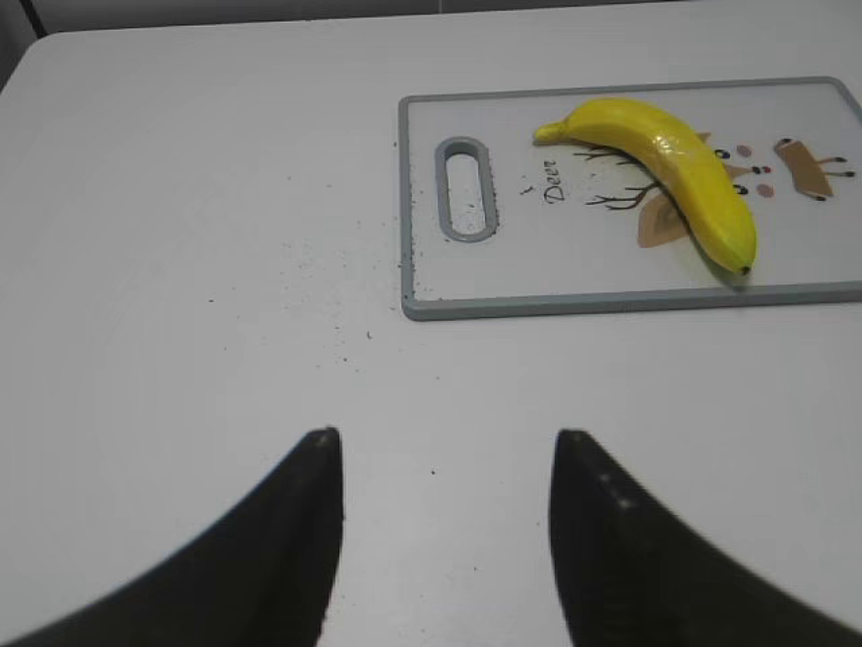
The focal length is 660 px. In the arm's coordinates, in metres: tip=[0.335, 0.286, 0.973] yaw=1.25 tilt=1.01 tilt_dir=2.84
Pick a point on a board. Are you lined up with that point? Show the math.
Board: pixel (431, 289)
Where the gripper would land if it went straight down: below the picture
Error right in the picture ≈ -0.014 m
Error up in the picture ≈ 0.217 m
Picture right, in the arm's axes = (cos(yaw), sin(yaw)) = (cos(1.25), sin(1.25)) = (0.315, 0.949)
Picture up, in the arm's axes = (-sin(yaw), cos(yaw)) = (-0.949, 0.315)
Move = error right * picture right + error up * picture up = -0.014 * (0.315, 0.949) + 0.217 * (-0.949, 0.315) = (-0.210, 0.055) m
Goal = tip + move = (0.335, 0.286) + (-0.210, 0.055) = (0.125, 0.341) m
Length of the move = sqrt((-0.210)^2 + 0.055^2) = 0.217 m
Lined up (within 0.02 m)? 0.217 >= 0.02, so no
